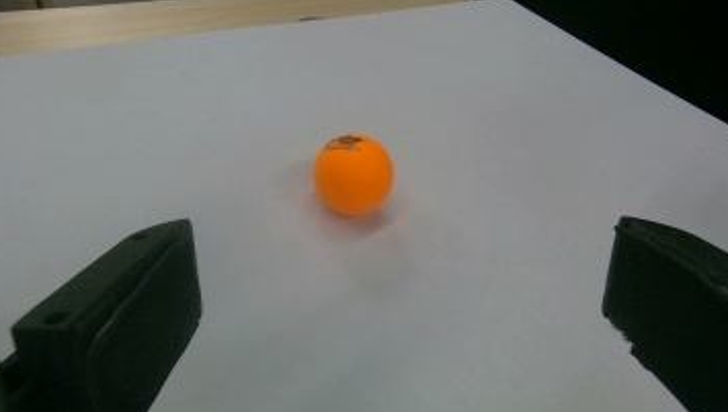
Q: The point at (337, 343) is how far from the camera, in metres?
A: ~0.181m.
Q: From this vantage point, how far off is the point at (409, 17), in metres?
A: ~0.424m.
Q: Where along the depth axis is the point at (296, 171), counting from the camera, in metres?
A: ~0.246m.
